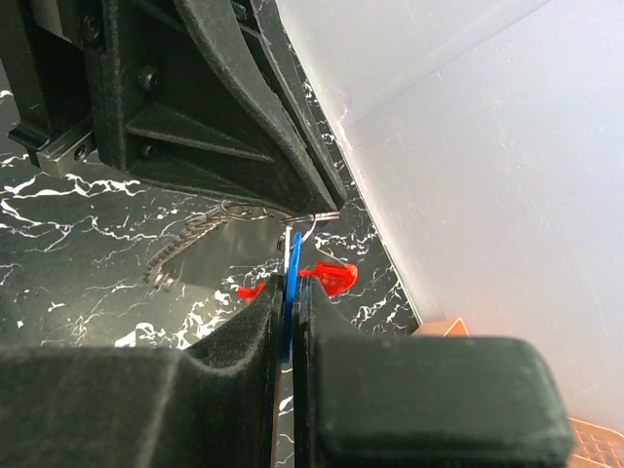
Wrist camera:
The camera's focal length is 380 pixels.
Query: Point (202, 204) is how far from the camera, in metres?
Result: Point (202, 204) sits about 0.563 metres away.
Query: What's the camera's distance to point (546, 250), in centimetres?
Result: I'd estimate 63.0 centimetres.
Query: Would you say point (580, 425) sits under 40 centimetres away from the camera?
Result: no
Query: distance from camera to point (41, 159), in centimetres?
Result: 11.6 centimetres, roughly.
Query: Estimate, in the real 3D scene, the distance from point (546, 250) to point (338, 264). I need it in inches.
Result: Best guess: 13.7 inches.
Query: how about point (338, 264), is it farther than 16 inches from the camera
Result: yes
